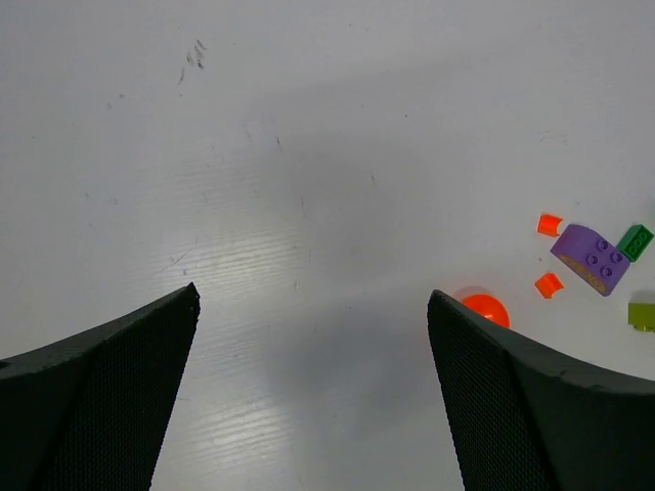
If you covered the half of the photo that doesn't show the purple brick at (597, 261), which half would stay visible, right or left?
A: left
B: right
-> B
Does a leftward nudge carry the green brick at (636, 240) toward the centre or away from the centre of the image?
A: away from the centre
B: toward the centre
-> B
After the wrist spins the camera 360 degrees about its viewing axis, where does the purple brick at (597, 261) appear, right or left?
A: right
B: left
-> A
Swiping the green brick at (636, 240) toward the gripper: right or left, from the camera's view?
A: left
B: right
-> A
